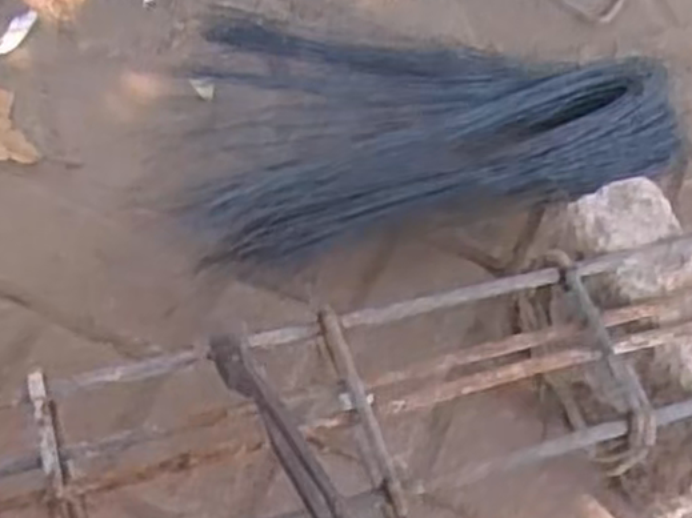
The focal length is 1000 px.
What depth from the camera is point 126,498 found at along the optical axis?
0.71 meters

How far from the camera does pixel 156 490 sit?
2.338ft

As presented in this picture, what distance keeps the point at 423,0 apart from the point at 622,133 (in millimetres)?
233

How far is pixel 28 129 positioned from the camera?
2.747ft

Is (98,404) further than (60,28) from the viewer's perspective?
No

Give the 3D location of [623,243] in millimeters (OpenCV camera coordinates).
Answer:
(187, -11, 666)

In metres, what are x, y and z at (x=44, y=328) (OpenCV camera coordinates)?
(-0.227, 0.052, 0.763)

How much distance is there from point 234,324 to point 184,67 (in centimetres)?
25.2

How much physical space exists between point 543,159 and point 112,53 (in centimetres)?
38.7

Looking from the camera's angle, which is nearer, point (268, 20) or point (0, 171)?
point (0, 171)

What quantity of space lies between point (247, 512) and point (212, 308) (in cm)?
15.9

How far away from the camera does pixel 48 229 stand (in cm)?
79.5

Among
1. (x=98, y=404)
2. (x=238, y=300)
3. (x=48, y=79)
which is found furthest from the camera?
(x=48, y=79)

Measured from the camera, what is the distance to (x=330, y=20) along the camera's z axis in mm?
921

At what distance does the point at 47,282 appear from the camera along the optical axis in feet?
2.54

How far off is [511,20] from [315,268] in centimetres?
33.0

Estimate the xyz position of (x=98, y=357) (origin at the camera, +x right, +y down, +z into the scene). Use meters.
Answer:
(-0.184, 0.073, 0.752)

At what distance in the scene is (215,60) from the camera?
890mm

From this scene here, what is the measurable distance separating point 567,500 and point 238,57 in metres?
0.47

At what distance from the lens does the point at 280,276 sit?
0.80m

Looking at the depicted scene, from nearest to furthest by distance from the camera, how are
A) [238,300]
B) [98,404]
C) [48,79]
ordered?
[98,404], [238,300], [48,79]

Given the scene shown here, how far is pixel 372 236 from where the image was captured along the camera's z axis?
2.667ft

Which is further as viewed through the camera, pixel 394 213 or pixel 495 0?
pixel 495 0
